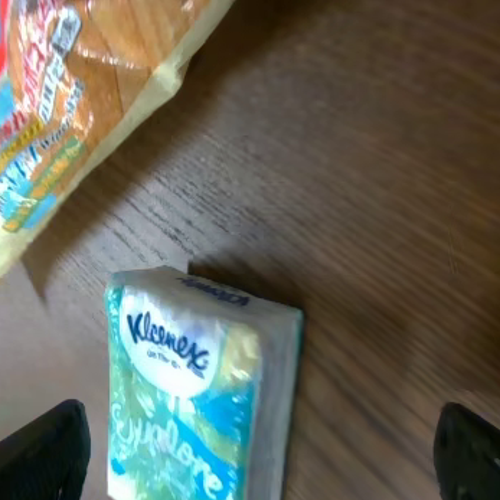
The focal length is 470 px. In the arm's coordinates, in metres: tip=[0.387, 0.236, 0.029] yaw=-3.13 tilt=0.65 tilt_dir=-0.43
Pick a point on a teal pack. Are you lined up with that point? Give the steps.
Teal pack: at (203, 340)
Spot straight below the gripper: (341, 365)
Offset right in the image: about -0.025 m
Offset up in the image: about 0.010 m
Image right, in the arm's axes = (cos(yaw), sin(yaw)) = (cos(-3.13), sin(-3.13)) = (-1.000, -0.012)
Image up, in the arm's axes = (-sin(yaw), cos(yaw)) = (0.012, -1.000)
Move = offset right * image right + offset up * image up = -0.025 * (-1.000, -0.012) + 0.010 * (0.012, -1.000) = (0.025, -0.010) m
Goal = tip + move = (0.387, 0.236) + (0.025, -0.010) = (0.412, 0.226) m
Distance to move = sqrt(0.025^2 + (-0.010)^2) = 0.027 m
Lined up (within 0.02 m)? 0.027 >= 0.02, so no
